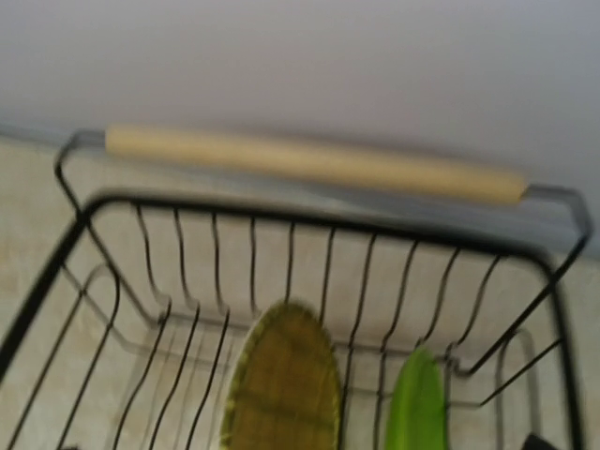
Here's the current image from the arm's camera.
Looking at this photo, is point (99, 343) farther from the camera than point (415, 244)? Yes
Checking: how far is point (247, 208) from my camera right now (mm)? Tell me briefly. 304 millimeters or so.
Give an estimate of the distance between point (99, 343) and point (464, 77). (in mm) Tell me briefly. 397 millimeters
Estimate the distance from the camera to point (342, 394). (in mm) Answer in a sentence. It's about 379 millimeters away.
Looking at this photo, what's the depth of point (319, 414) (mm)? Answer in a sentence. Point (319, 414) sits about 325 millimeters away.
